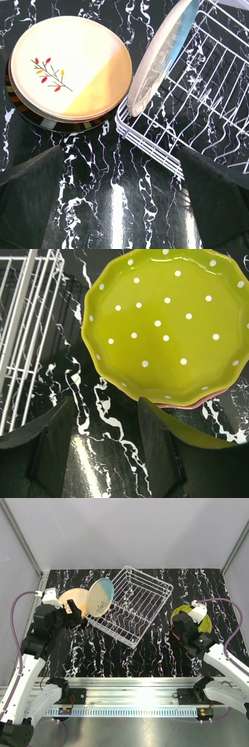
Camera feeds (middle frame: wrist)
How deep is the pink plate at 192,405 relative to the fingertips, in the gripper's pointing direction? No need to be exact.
About 3 cm, forward only.
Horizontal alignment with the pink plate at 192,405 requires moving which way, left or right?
right
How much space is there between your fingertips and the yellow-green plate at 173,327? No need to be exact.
Roughly 14 cm.
